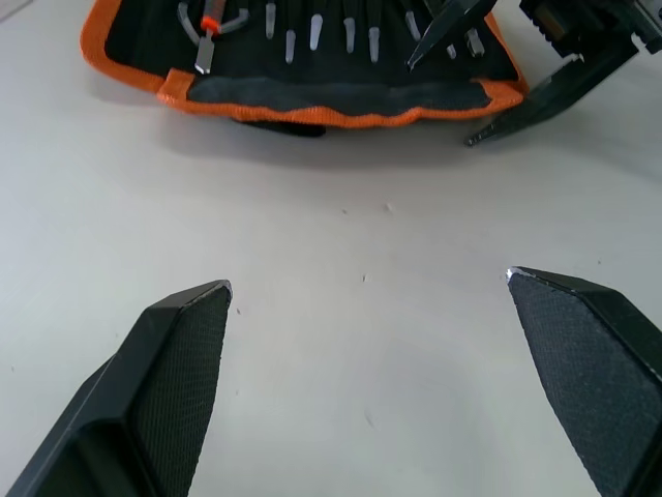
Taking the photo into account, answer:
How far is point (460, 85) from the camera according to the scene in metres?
0.184

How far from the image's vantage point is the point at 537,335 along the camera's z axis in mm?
88

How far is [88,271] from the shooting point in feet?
0.459

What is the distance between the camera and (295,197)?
6.52 inches

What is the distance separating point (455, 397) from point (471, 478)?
23 millimetres

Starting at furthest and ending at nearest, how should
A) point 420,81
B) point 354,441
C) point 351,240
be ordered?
point 420,81 > point 351,240 > point 354,441

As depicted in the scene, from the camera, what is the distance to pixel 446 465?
116 mm

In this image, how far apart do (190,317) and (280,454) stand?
6.0cm

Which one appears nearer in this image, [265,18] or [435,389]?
[435,389]

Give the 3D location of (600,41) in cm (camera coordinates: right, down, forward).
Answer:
(11.4, -8.7, 17.0)

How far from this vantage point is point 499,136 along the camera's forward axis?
189 mm

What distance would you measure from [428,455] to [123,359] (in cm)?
9.2

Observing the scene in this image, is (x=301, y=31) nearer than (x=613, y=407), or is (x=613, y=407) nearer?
(x=613, y=407)

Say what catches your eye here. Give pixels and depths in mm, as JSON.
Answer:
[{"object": "tweezers", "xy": [317, 31], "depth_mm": 214}]

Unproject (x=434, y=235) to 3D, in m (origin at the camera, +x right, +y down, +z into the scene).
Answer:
(0.041, -0.005, 0.163)

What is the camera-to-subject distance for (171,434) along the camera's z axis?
0.215ft

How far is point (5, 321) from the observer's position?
0.128 m

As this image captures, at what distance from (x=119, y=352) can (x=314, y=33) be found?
19.9 centimetres
